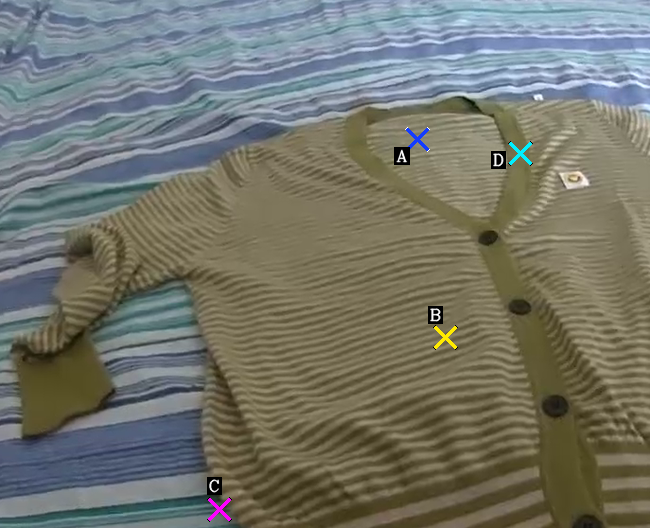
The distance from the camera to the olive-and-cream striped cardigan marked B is 36.3 cm.
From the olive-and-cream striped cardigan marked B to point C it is 17.5 cm.
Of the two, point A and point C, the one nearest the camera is point C.
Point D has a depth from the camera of 54.0 cm.
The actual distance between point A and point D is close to 10.4 cm.
